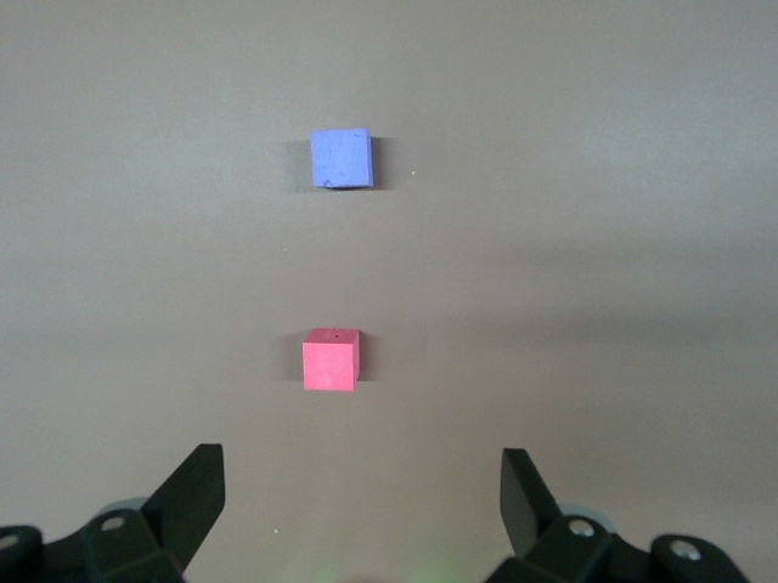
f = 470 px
What 3D move, in the hand's own frame, puts the fingertips on the purple-blue cube? (in inches) A rough figure will do.
Answer:
2 left, then 7 up, then 14 forward
Say how far the tool tip is from the block @ column 331, row 349. (in inches) A rough figure will do.
Answer:
15
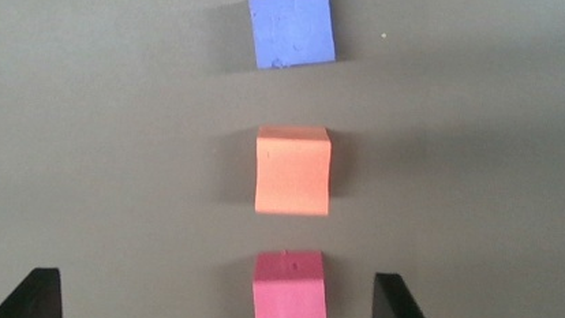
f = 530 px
Say how far the tool tip is from the orange block. (in inches) A rough figure will do.
Answer:
11
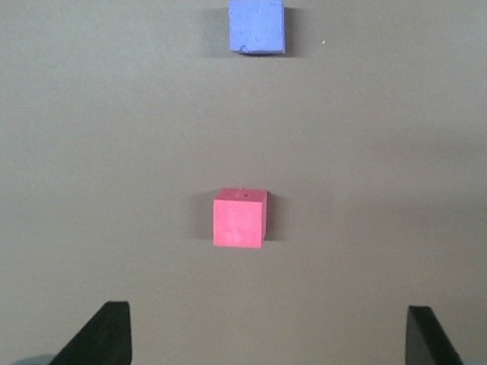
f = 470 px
Say how far the tool tip is from the block @ column 239, row 207. (in inches) A rough figure will do.
Answer:
16
